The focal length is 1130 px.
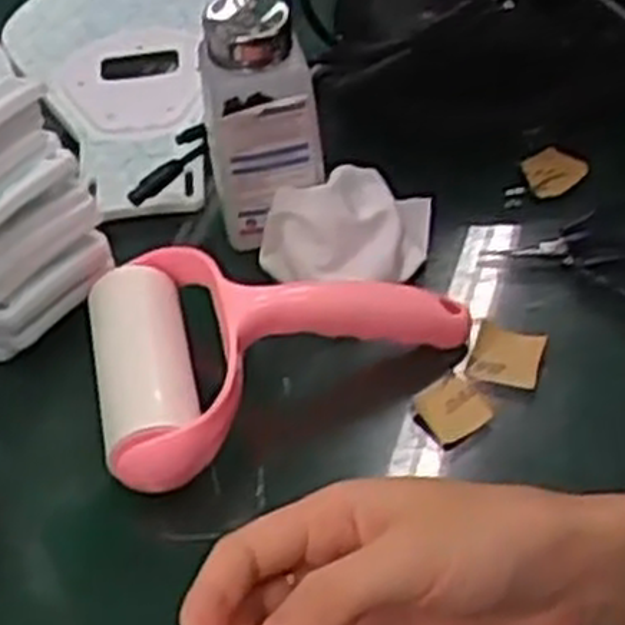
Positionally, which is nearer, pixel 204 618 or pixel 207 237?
pixel 204 618

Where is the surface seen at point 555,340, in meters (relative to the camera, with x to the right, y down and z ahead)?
(0.117, 0.014, 0.544)

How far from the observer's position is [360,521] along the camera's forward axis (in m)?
0.339

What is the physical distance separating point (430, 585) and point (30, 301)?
0.290 metres

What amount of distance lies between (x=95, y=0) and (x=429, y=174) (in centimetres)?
28.4

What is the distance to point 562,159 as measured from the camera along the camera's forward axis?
612 millimetres

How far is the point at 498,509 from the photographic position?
33.8 cm

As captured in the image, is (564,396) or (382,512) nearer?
(382,512)

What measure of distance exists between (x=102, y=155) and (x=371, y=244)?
0.188 meters

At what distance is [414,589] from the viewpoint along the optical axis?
322 millimetres

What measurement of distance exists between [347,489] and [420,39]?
313 mm

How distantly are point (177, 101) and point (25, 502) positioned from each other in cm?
25.4

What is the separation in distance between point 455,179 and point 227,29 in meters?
0.172

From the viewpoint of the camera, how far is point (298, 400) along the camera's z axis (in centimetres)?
54.4

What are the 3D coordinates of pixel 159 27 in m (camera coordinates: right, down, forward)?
(-0.098, -0.183, 0.731)

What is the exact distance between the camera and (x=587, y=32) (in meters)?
0.606

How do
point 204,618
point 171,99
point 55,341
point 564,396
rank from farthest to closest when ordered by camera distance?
point 171,99 > point 55,341 > point 564,396 > point 204,618

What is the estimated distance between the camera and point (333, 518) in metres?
0.343

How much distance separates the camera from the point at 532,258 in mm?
571

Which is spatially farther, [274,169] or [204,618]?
[274,169]

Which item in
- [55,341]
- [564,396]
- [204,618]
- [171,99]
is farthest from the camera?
[171,99]

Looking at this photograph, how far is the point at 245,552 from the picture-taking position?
33.4cm

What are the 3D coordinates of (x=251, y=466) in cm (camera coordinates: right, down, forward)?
(-2.9, 7.3, 53.2)
